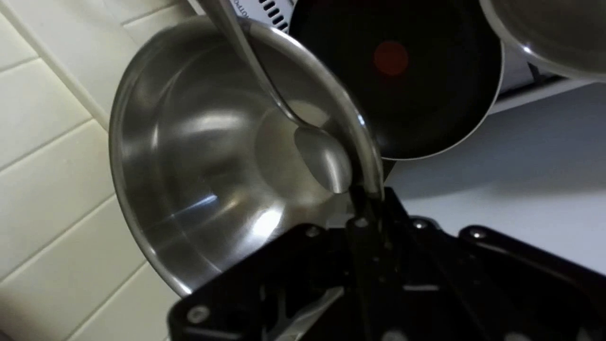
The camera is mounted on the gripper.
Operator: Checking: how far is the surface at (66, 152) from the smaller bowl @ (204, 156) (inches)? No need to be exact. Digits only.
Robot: 9
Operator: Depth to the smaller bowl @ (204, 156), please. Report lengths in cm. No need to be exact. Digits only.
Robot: 25
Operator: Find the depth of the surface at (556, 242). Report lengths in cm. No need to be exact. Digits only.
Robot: 42
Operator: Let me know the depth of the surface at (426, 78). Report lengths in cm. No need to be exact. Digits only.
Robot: 44
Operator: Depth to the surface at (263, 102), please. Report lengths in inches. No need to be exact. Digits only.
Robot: 9
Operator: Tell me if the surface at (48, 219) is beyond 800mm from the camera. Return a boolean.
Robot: false
